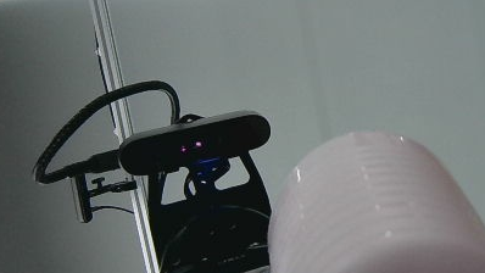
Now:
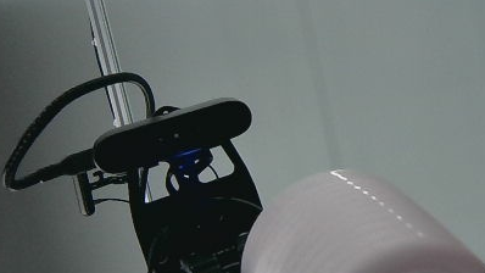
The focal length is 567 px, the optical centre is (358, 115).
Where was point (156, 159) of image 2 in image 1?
moved
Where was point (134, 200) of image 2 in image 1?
moved
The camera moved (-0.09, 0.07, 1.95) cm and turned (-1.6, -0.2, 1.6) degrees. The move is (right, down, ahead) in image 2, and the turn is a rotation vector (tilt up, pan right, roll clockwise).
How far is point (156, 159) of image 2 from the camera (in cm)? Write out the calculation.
Match in image 1: it moved, so can't triangulate
Estimated depth: about 30.1 cm
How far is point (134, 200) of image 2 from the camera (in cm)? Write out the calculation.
Match in image 1: it moved, so can't triangulate
Estimated depth: about 30.6 cm
